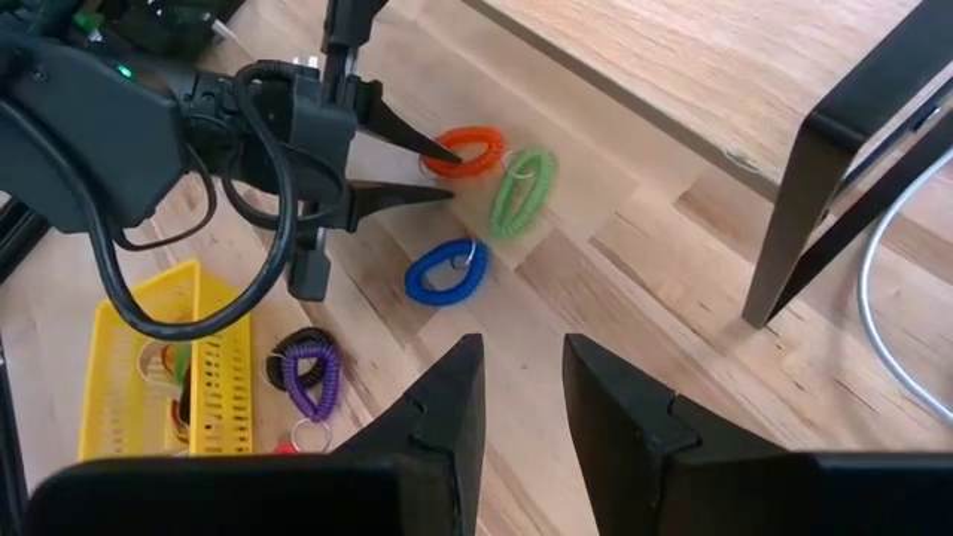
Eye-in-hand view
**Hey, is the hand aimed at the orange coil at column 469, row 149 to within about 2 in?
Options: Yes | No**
Yes

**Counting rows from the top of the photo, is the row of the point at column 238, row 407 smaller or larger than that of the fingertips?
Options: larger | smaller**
larger

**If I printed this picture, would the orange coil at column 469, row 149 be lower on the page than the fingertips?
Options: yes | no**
no

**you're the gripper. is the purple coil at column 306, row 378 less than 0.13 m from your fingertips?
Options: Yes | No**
No

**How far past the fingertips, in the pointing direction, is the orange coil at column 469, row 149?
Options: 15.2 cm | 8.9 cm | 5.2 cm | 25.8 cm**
25.8 cm

